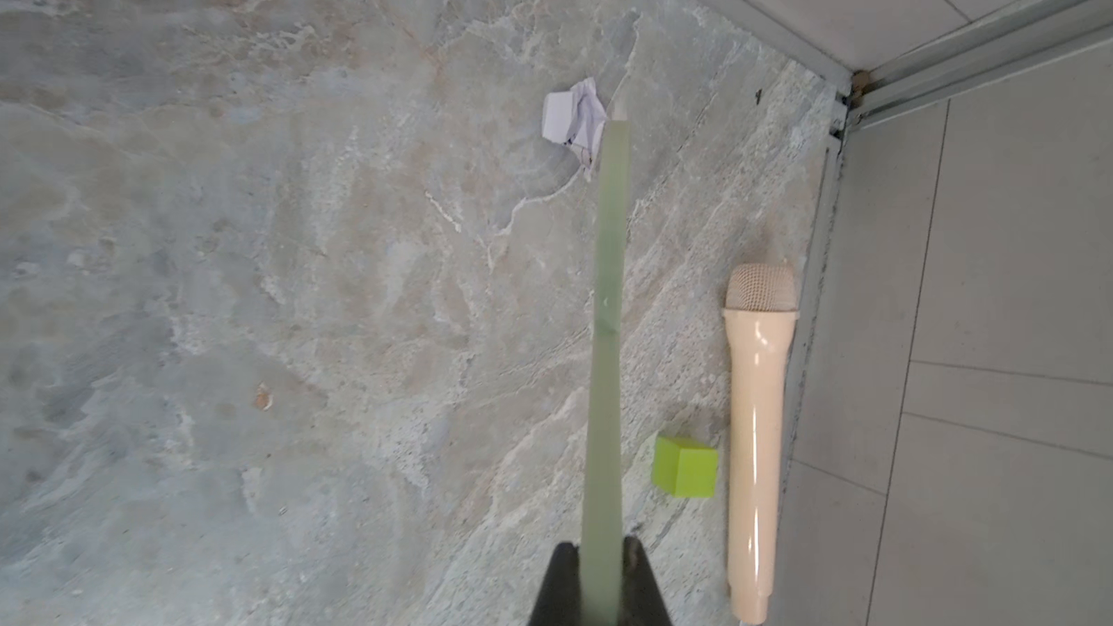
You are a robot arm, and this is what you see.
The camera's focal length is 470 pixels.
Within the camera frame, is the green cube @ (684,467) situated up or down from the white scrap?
Down.
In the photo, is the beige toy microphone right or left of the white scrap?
Right.
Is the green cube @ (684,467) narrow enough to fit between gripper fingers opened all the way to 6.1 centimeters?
Yes.
